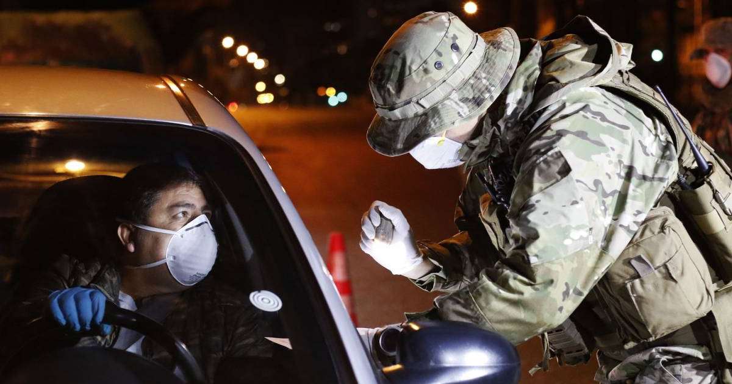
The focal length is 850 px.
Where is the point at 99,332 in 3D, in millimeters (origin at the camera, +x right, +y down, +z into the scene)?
(-562, 297, 1793)

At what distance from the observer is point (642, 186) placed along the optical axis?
1.94 m

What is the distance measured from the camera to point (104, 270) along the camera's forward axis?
2.06m

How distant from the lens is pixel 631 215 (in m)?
1.92

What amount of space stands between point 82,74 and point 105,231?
536mm

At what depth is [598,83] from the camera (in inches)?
80.4

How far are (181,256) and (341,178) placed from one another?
11.4 metres

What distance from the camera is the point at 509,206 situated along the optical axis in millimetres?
1987

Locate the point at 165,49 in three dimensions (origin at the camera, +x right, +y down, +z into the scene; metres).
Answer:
(-9.41, -6.71, 39.88)

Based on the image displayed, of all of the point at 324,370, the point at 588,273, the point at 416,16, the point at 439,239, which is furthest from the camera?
the point at 439,239

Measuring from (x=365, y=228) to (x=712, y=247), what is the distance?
1013mm

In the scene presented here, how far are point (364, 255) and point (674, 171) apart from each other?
5295 mm

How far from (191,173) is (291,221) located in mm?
410

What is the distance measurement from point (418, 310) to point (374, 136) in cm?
330

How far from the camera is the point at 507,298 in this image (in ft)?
6.08

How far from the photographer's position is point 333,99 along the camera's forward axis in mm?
63188

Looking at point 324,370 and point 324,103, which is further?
point 324,103

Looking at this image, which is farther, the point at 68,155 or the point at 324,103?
the point at 324,103

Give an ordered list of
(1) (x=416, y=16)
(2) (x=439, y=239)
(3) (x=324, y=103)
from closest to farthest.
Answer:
(1) (x=416, y=16), (2) (x=439, y=239), (3) (x=324, y=103)

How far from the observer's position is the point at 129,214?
214 centimetres

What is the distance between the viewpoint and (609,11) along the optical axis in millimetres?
18922

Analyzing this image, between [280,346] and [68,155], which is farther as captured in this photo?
[68,155]

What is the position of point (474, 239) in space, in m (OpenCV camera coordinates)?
(0.35, 0.15, 2.74)
